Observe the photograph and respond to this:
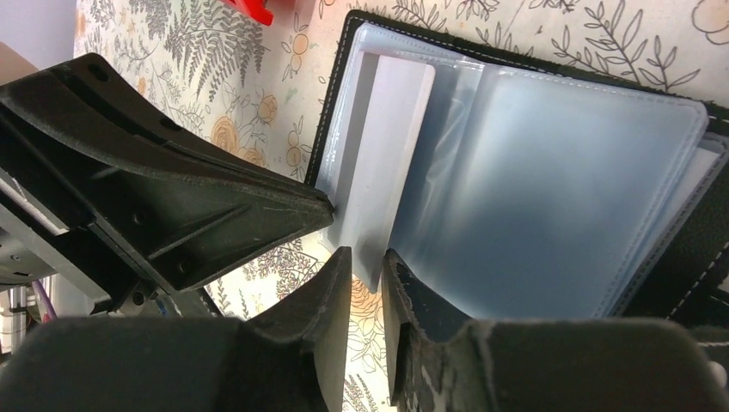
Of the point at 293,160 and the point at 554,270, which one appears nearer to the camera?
the point at 554,270

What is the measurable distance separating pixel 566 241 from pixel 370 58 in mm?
98

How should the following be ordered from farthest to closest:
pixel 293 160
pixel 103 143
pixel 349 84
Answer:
pixel 293 160 → pixel 349 84 → pixel 103 143

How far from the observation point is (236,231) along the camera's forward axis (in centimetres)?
16.8

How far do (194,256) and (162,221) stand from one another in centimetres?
2.2

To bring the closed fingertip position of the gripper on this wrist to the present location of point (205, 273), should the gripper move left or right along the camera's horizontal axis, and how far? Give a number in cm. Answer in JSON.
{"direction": "left", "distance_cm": 7.5}

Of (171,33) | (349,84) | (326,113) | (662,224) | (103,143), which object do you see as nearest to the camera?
(662,224)

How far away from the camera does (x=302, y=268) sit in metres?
0.210

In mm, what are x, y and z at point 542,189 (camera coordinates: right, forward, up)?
(55, 117, 7)

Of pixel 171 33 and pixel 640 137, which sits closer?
pixel 640 137

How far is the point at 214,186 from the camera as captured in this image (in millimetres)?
151

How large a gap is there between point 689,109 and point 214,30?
27.5 centimetres

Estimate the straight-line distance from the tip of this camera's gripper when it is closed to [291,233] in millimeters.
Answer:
40

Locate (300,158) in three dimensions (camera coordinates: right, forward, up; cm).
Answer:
(-3.7, 20.6, 2.9)

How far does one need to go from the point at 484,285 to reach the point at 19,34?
28.61 inches

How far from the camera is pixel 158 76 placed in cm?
33.4

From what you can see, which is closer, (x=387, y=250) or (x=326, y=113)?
(x=387, y=250)

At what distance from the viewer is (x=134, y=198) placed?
155mm

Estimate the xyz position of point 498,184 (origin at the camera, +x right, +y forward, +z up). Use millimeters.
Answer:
(44, 127, 9)

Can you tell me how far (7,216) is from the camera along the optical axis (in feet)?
0.433

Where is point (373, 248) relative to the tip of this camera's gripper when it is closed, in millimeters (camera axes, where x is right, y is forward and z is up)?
(3, 1, 3)

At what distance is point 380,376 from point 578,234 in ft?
0.367

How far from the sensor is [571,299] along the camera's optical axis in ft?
0.370

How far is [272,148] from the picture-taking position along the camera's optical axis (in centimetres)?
22.4

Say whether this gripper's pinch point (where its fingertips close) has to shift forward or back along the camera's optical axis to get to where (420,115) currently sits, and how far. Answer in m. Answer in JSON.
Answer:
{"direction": "back", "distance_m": 0.021}

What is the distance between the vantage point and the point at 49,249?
14.1 cm

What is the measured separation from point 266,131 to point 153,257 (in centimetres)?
10.1
